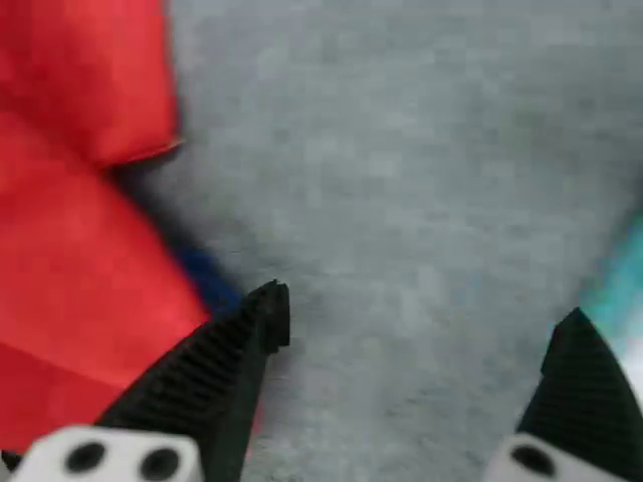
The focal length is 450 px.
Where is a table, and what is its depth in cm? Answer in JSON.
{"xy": [402, 152], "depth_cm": 19.6}
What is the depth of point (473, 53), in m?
0.181
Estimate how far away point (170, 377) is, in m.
0.092
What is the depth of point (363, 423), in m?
0.249
